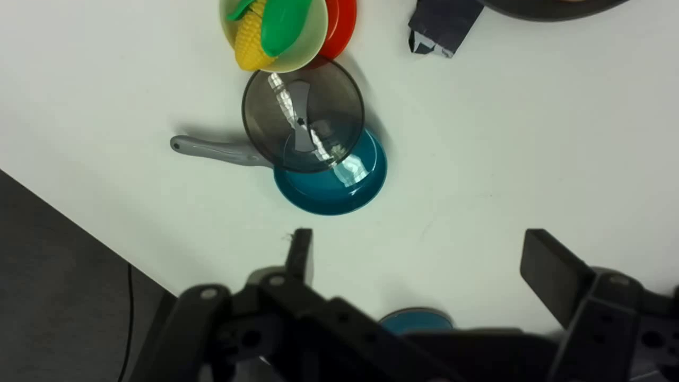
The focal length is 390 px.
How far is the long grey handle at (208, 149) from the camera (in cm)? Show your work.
True size: about 8.9 cm
Opposite edges: (170, 145), (262, 156)
Size in the image = sqrt((262 - 170)^2 + (156 - 145)^2) = 93 px
Distance from the camera = focal length * true size / size in the image = 390 * 8.9 / 93 = 37.3 cm
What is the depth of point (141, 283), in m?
1.21
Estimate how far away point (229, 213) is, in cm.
45.7
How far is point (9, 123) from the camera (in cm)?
37.7
